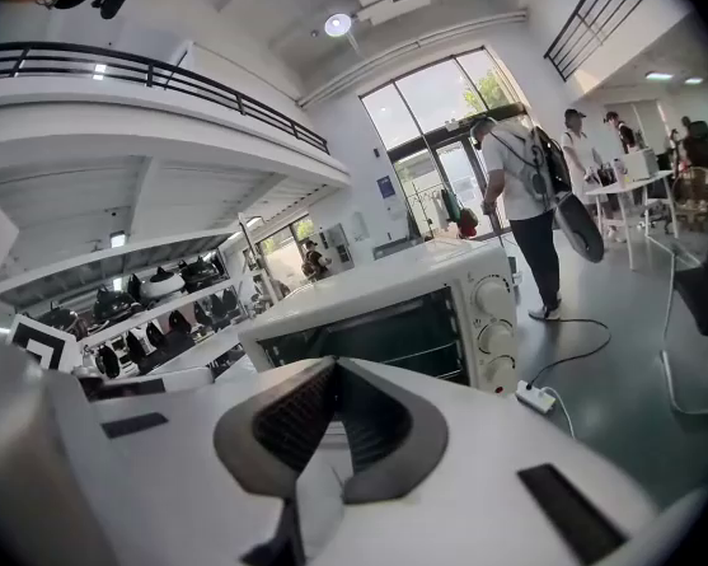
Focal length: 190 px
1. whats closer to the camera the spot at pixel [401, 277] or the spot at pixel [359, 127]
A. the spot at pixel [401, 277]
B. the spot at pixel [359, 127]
A
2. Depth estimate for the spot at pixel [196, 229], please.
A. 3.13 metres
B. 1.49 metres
A
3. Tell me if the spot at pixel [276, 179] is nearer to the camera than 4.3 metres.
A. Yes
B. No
A
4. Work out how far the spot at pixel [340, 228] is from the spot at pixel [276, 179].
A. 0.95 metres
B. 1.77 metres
B
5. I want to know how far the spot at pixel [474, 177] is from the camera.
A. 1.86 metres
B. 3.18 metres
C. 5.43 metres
B
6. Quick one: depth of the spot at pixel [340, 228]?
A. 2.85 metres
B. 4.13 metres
B
